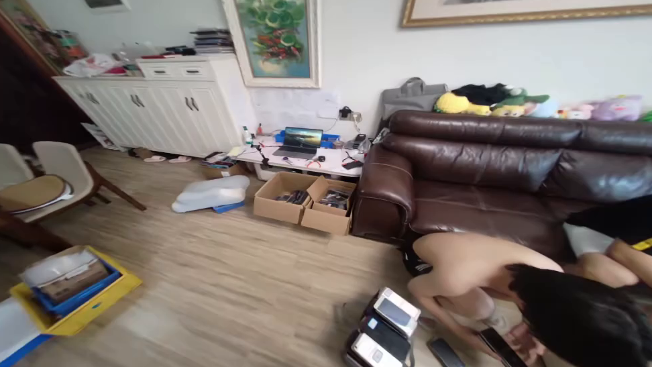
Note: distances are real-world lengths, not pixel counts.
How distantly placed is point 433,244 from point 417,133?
950 millimetres

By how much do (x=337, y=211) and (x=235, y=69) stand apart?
5.296 ft

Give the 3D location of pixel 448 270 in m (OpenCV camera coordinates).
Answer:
(0.466, 0.440, 0.889)

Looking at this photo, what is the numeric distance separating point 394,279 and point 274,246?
785 millimetres

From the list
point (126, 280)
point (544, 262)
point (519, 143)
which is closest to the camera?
point (544, 262)

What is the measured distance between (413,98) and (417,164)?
2.020ft

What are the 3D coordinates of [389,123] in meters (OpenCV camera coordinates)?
(0.463, -0.601, 1.551)

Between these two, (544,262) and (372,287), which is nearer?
(544,262)

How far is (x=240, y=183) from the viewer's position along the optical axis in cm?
171.3

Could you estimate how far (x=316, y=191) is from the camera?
1.523 metres

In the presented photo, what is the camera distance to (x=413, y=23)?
1091mm

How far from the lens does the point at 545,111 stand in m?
1.356

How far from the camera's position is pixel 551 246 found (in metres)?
1.287

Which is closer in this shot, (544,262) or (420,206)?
(544,262)

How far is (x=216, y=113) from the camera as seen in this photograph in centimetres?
165.6

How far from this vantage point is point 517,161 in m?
1.492

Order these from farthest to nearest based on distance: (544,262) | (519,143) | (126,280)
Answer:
(519,143) > (126,280) > (544,262)

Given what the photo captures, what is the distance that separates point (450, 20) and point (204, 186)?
6.568ft

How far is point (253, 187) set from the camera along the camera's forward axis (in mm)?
2077

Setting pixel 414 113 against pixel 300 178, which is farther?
pixel 300 178

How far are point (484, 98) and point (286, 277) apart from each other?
75.28 inches

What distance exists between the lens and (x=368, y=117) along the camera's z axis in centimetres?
168.2

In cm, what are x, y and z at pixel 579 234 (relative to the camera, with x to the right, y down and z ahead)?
(131.9, 34.3, 122.8)
